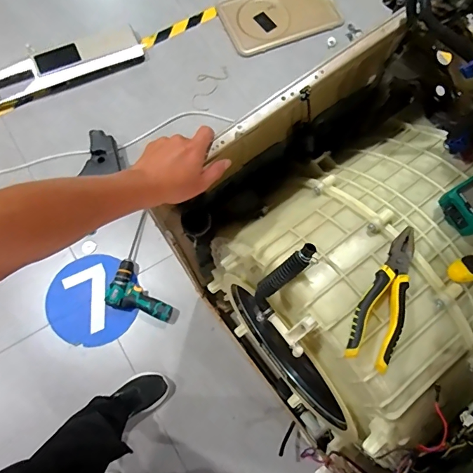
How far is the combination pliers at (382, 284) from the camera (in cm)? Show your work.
Edge pixels: (408, 226), (355, 357)
Real size parallel to the image plane ≈ 18.2 cm
Size in pixels = √((408 - 355)² + (357 - 226)²) = 141 px
Focal length ≈ 390 px
Distance from the camera = focal length · real size / size in pixels = 390 · 18.2 / 141 = 50.3 cm
